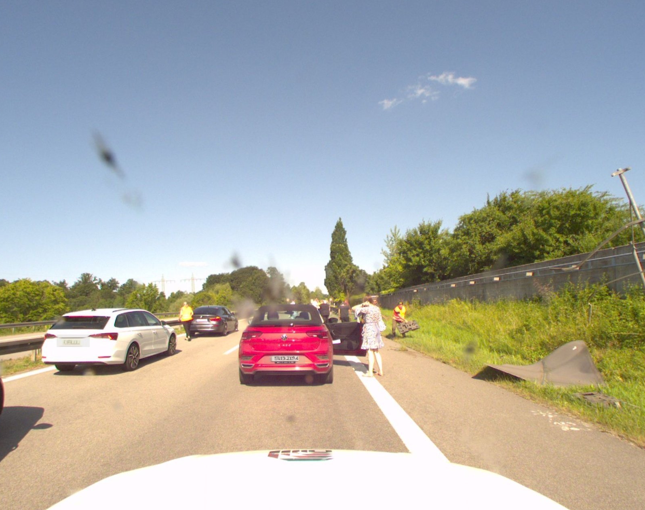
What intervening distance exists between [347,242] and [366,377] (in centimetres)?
5929

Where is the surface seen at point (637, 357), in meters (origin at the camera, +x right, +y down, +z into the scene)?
(6.10, 2.00, 7.92)

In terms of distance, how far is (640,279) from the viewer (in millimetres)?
10346

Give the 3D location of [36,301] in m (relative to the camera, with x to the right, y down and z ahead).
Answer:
(-30.87, 4.84, 39.83)

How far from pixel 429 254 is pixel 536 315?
18813mm

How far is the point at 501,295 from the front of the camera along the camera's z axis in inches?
696

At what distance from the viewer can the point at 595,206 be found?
15926mm

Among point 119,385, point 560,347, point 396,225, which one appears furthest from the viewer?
point 396,225

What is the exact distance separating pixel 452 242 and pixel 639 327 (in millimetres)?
14256

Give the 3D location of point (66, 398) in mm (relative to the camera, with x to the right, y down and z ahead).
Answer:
(-4294, 2350, 6029)

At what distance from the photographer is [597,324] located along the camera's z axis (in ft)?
33.0

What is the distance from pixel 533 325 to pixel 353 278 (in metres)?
43.8

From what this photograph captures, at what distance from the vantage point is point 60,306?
1546 inches

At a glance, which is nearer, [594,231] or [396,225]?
[594,231]

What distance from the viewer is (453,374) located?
26.8 ft

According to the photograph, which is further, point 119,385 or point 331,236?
point 331,236

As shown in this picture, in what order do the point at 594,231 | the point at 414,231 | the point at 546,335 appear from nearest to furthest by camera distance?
the point at 546,335
the point at 594,231
the point at 414,231

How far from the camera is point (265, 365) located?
6.68 metres

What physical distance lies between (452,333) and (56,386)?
1448 centimetres

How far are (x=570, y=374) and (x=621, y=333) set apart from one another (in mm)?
2008

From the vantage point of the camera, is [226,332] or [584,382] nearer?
[584,382]

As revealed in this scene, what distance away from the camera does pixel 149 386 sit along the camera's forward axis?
6.97 m

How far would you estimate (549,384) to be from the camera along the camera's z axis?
654cm
